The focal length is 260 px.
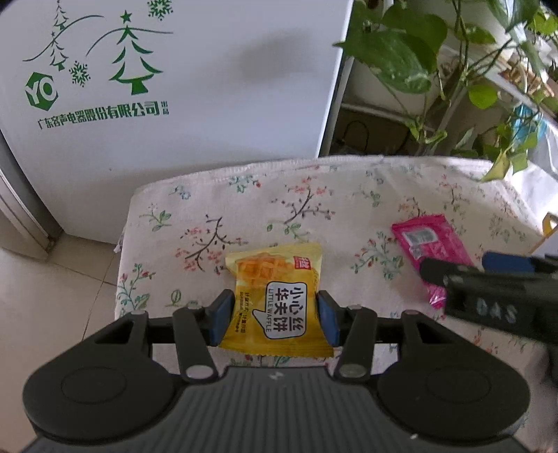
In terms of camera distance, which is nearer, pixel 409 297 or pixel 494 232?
pixel 409 297

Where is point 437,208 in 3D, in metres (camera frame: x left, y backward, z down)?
(-0.173, -0.239, -0.027)

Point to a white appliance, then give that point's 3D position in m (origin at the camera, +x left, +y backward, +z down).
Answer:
(174, 87), at (0.092, -0.196, -0.133)

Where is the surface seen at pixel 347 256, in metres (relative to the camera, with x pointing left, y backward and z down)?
(-0.055, -0.194, 0.018)

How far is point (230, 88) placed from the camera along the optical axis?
0.198 m

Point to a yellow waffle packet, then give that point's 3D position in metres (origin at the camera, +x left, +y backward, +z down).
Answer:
(277,299), at (-0.001, -0.142, 0.037)

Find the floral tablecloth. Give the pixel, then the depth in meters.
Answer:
(348,194), 0.238 meters

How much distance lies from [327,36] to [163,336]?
8.58 inches

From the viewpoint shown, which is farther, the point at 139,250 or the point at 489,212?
the point at 489,212

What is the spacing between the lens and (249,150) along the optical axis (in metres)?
0.254

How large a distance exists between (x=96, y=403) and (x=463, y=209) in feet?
1.110

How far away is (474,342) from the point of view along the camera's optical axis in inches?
5.87

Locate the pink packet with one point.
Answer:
(429,251)

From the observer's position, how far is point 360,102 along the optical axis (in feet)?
1.525

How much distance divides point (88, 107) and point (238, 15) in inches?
7.51

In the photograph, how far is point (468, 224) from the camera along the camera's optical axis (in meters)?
0.229

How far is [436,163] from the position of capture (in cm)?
29.6

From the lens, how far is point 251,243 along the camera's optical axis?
0.195 m

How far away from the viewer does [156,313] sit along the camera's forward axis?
15.4 centimetres

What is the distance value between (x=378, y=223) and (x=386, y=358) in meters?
0.118

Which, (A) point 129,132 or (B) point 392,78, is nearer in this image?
(B) point 392,78
